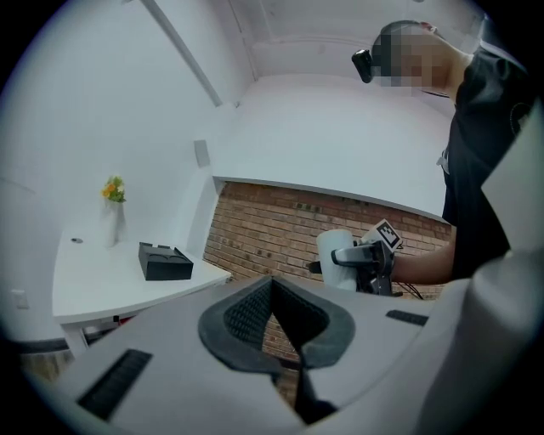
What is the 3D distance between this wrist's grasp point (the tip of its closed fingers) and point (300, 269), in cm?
83.4

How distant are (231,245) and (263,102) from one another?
1.477m

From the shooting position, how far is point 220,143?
1.048 metres

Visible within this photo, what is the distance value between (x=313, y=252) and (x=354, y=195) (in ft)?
1.578

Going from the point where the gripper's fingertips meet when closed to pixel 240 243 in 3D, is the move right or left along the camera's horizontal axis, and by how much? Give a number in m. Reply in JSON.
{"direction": "left", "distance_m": 0.265}

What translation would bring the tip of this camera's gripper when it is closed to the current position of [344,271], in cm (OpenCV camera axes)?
(12.5, 4.9, 9.8)

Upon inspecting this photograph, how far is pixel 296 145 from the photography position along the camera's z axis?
0.892m

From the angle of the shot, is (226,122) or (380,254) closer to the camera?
(380,254)

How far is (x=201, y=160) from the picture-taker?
0.968 m

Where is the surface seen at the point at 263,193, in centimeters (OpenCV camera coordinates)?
(-7.8, -18.9, 104.4)

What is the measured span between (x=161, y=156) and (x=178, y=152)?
156mm

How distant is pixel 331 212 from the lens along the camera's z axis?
89.4 centimetres

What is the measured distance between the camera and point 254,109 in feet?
3.610

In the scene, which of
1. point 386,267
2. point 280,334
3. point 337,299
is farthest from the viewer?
point 280,334

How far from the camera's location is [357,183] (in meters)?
0.742

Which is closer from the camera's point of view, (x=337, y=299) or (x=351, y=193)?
(x=337, y=299)

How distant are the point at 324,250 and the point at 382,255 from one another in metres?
0.111

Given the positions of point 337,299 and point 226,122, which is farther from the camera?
point 226,122

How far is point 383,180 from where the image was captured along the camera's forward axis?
2.309 ft

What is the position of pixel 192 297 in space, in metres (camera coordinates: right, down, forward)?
(-0.051, 0.052, 0.066)

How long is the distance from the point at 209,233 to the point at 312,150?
1.081 metres

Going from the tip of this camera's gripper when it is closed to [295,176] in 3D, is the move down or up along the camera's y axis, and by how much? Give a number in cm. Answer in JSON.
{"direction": "up", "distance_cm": 32.5}

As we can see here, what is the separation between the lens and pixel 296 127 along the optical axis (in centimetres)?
93.4

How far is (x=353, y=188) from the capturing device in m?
0.744

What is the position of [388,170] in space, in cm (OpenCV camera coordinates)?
(82.7, -32.9, 70.8)

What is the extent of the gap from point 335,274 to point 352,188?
0.725 meters

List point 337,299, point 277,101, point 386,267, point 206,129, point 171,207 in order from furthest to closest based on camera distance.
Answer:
point 277,101 → point 206,129 → point 171,207 → point 386,267 → point 337,299
